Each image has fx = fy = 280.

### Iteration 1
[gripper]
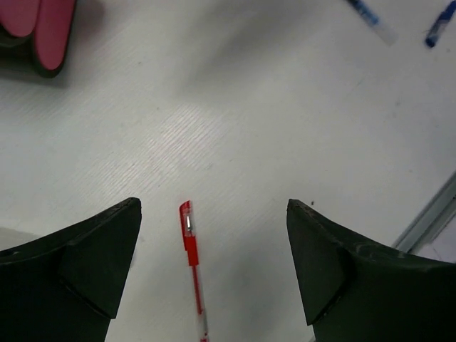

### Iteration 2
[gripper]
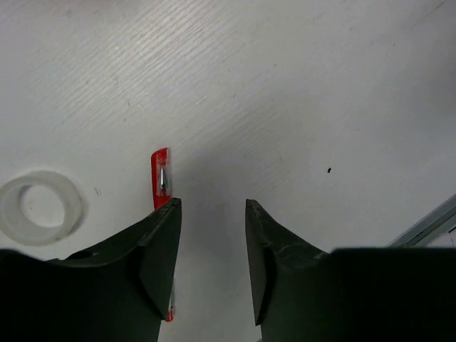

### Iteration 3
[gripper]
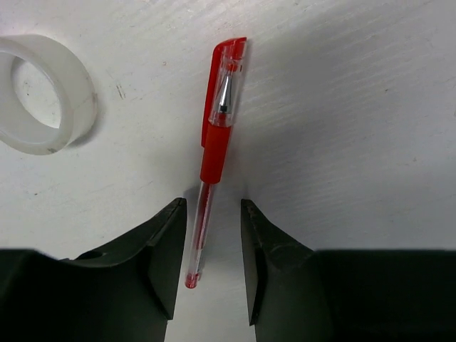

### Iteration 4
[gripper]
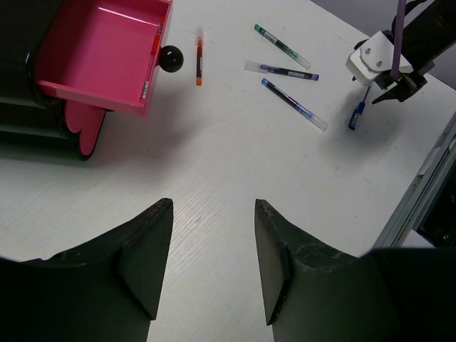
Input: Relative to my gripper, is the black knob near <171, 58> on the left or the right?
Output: Left
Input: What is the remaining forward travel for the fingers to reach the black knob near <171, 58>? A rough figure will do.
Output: 9 inches
